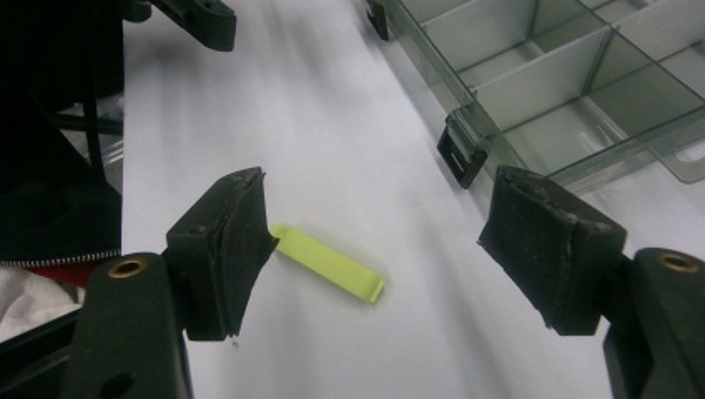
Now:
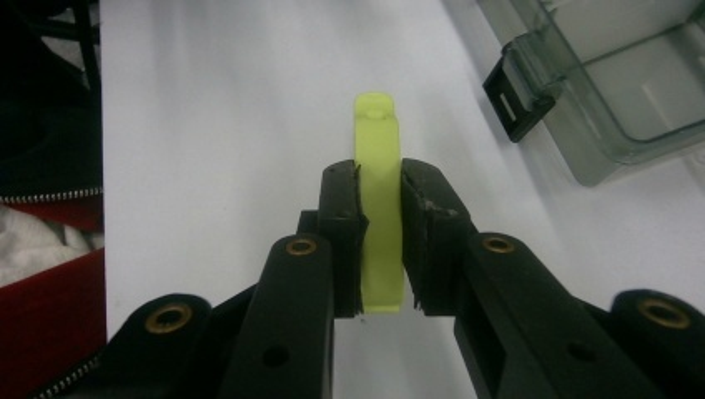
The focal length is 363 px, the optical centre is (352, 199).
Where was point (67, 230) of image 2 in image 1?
[79, 291]
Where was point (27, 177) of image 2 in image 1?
[51, 242]
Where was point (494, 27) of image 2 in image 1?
[443, 104]
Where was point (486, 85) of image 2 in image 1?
[439, 147]
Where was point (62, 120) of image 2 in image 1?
[84, 193]
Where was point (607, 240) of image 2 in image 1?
hidden
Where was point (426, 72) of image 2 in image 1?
[393, 139]
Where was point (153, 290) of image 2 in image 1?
hidden
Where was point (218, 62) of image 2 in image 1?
[223, 139]
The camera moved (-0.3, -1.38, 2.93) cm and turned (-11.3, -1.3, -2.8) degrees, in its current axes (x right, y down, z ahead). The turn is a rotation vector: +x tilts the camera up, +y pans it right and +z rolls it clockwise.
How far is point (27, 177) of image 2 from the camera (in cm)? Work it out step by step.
In image 1: (51, 242)
Lens distortion: small
With the camera's turn undone = (51, 242) rotated by (11.3, 1.3, 2.8) degrees = (65, 156)
Disparity in x = 65 - 27 = 38 px
Pixels from centre = 65 - 352 = -287 px
Depth = (focal length × move right - pixels from centre × move ahead) / disparity = (363 × (-0.3) - (-287) × 2.93) / 38 = (-108.9 - (-840.91)) / 38 = 732.01 / 38 = 19.3 cm
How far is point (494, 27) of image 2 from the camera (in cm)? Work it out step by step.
In image 1: (443, 104)
Lens distortion: small
With the camera's turn undone = (443, 104) rotated by (11.3, 1.3, 2.8) degrees = (466, 27)
Disparity in x = 466 - 494 = -28 px
Pixels from centre = 466 - 352 = 114 px
Depth = (focal length × move right - pixels from centre × move ahead) / disparity = (363 × (-0.3) - 114 × 2.93) / (-28) = (-108.9 - 334.02) / (-28) = -442.92 / (-28) = 15.8 cm
